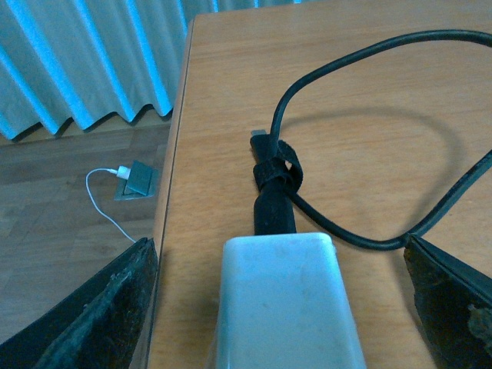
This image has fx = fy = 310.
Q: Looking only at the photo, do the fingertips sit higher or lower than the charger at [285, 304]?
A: Higher.
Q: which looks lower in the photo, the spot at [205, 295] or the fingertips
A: The spot at [205, 295].
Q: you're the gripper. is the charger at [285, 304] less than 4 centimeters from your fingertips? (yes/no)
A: Yes.
